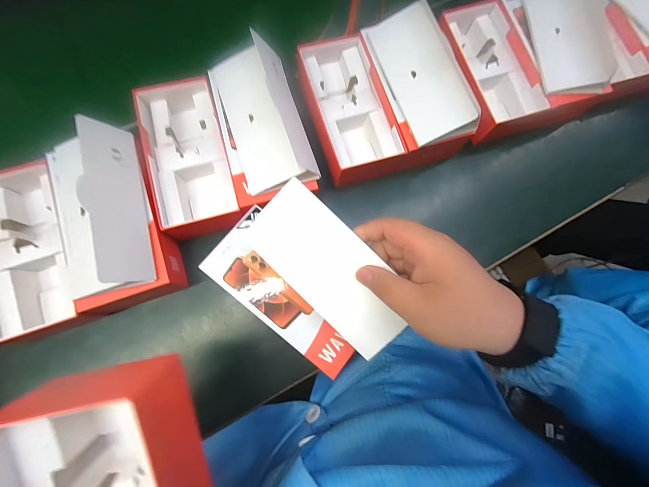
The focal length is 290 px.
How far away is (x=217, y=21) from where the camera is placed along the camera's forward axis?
1.091 metres

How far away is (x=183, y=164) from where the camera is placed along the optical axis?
0.355 metres

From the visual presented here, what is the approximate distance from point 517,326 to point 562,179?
323 millimetres

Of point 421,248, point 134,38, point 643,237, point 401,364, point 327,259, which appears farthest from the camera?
point 134,38

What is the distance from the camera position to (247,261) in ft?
1.021

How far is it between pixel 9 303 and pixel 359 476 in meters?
0.385

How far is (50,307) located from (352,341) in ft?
1.131

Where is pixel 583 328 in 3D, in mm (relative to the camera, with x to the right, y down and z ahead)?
(185, 60, 209)

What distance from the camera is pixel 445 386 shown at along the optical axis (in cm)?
34.0

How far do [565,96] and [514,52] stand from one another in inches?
3.63

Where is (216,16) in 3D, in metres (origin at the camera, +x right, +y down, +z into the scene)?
(-0.398, -0.836, 1.080)

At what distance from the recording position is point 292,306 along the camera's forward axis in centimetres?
30.3

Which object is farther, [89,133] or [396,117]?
[396,117]

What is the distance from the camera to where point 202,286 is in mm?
362

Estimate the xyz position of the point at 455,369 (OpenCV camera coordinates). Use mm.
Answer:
(165, 159, 369)

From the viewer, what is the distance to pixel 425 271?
22.7 cm

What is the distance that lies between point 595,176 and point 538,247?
0.472m

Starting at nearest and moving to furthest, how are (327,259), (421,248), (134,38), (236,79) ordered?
(421,248) < (327,259) < (236,79) < (134,38)

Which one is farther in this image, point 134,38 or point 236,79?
point 134,38

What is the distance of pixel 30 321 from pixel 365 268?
364 mm

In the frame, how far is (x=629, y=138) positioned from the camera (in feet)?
1.471

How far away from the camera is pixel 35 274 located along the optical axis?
0.339 m
